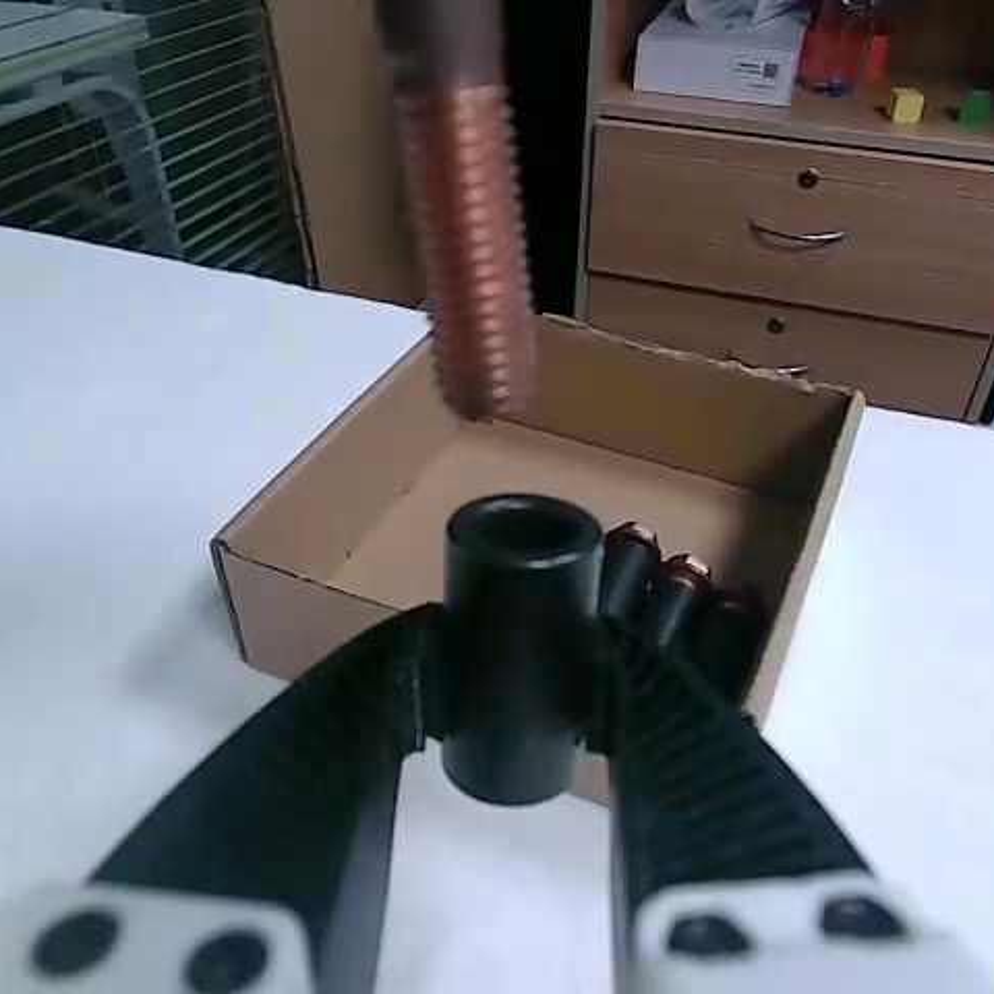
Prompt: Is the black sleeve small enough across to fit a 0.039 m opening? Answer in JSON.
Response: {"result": true}

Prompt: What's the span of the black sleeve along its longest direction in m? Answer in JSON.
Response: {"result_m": 0.044}

